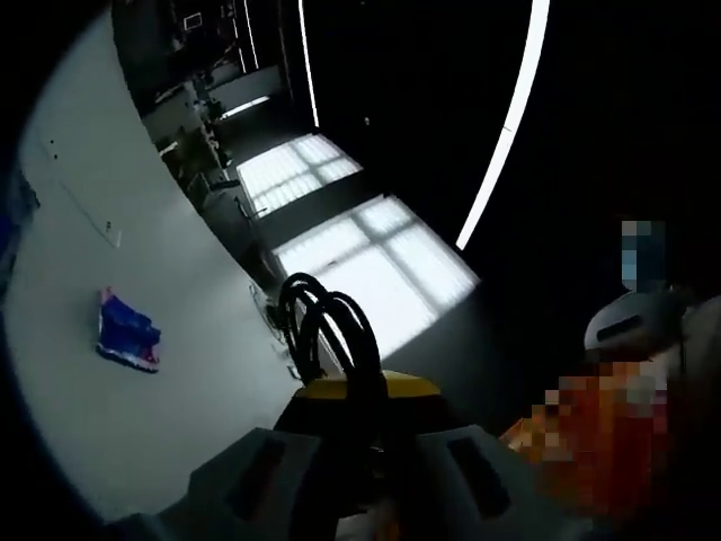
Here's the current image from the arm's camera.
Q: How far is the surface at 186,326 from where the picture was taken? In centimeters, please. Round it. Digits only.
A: 42
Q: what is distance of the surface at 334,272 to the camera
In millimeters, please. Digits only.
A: 2609
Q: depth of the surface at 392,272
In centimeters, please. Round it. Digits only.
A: 260
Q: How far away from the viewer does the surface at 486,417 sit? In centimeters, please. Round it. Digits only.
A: 171
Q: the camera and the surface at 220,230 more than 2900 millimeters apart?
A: No.
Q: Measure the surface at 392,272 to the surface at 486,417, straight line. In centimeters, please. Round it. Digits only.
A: 183
